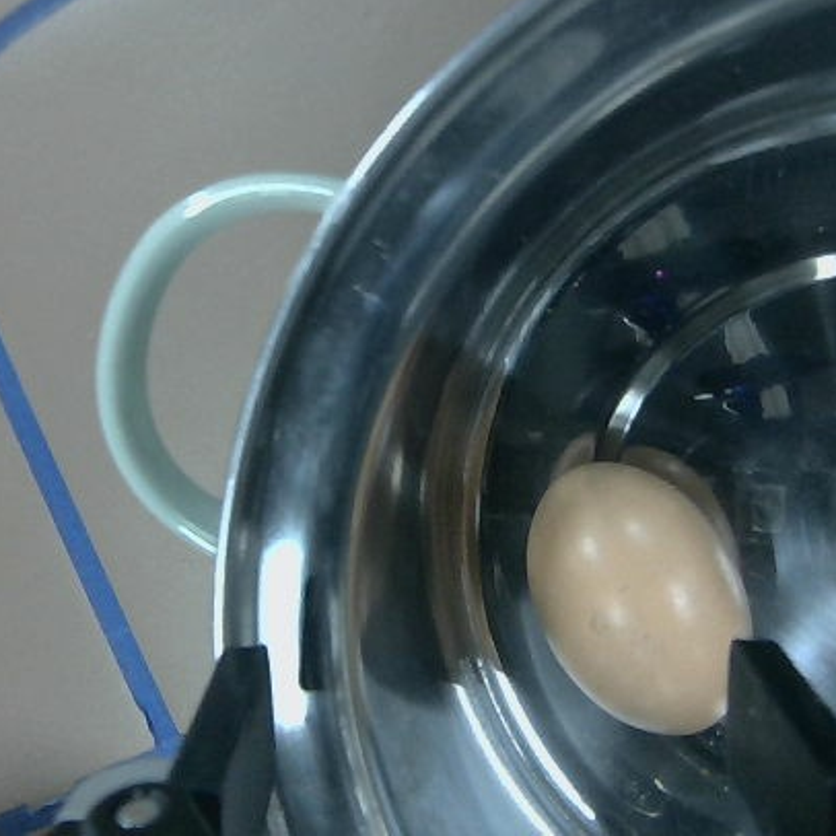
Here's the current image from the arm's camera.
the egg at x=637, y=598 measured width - 56 mm.
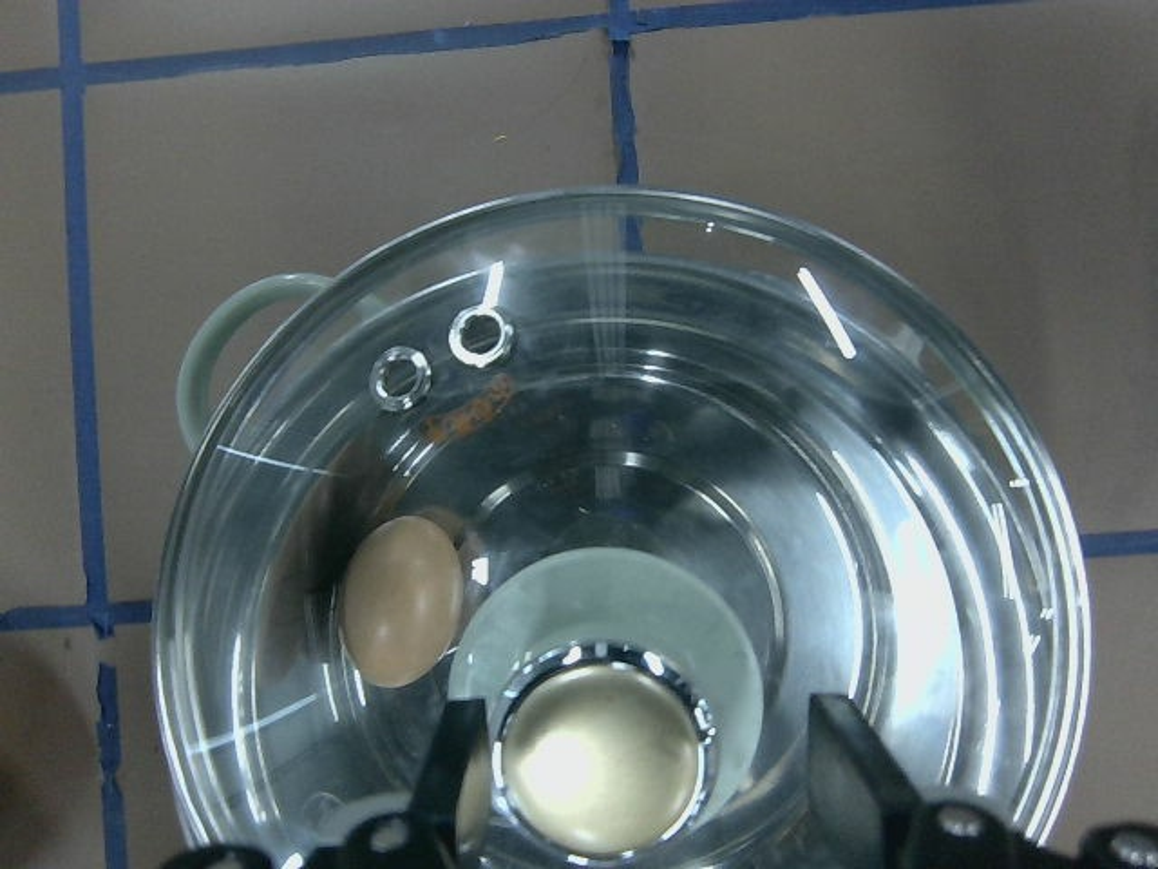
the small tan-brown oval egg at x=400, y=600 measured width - 40 mm.
